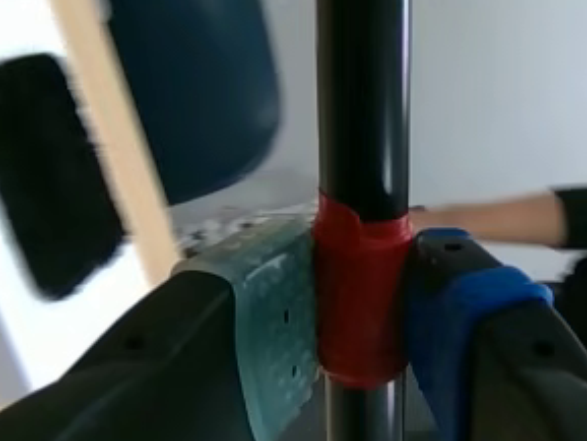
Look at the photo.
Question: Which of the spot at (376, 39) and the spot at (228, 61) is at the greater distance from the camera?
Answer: the spot at (228, 61)

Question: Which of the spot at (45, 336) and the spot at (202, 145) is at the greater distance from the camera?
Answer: the spot at (202, 145)

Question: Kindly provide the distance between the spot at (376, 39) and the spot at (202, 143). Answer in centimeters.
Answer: 61 cm

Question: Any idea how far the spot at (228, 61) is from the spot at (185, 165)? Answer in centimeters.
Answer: 10 cm

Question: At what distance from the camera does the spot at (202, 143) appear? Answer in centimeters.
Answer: 70 cm

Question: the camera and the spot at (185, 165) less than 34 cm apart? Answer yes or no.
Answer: no

